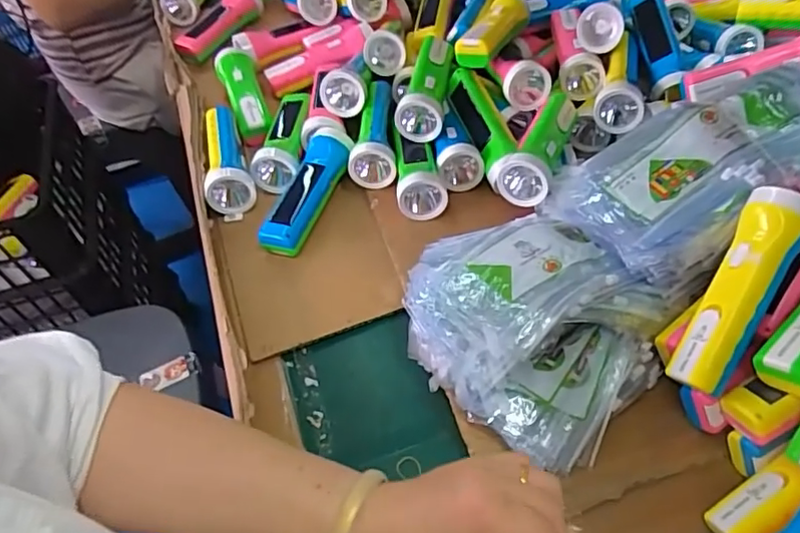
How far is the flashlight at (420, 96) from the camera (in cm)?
70.1
